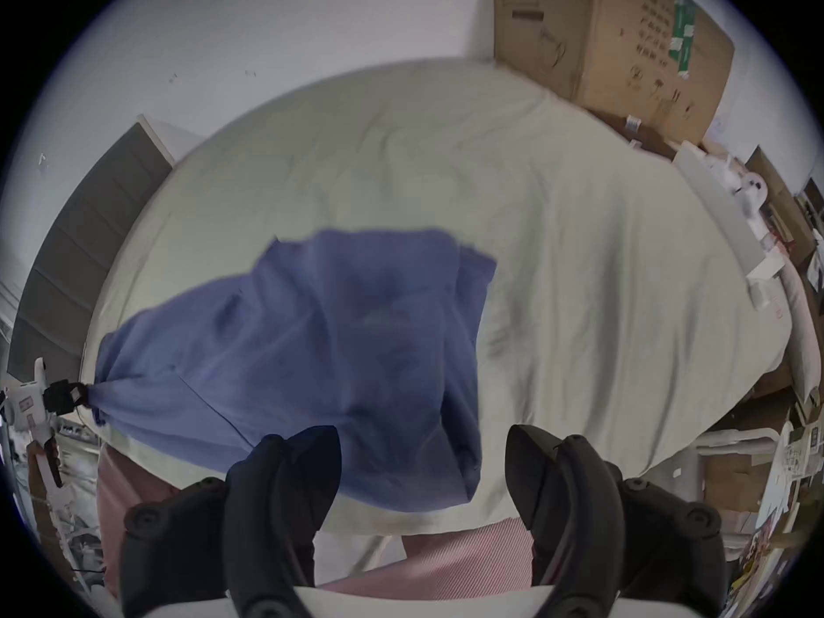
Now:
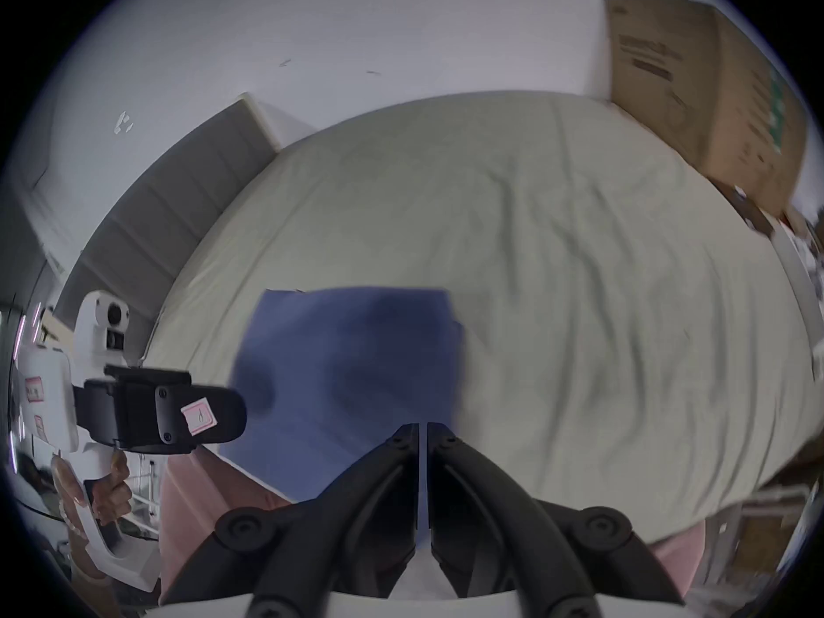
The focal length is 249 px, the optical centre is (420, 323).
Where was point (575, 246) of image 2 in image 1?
[333, 202]
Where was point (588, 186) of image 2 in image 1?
[385, 138]
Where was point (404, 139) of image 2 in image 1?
[254, 137]
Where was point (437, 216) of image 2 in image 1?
[238, 209]
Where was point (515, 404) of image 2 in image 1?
[246, 361]
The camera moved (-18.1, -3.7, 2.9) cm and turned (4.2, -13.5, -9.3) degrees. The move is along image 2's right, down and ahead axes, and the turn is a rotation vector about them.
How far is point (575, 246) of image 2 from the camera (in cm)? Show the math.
Same point in image 1: (333, 202)
Lens distortion: too large to triangulate
Estimated depth ~ 23.0 cm
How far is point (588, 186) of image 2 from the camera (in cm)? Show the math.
Same point in image 1: (385, 138)
Lens distortion: too large to triangulate
Estimated depth ~ 27.1 cm
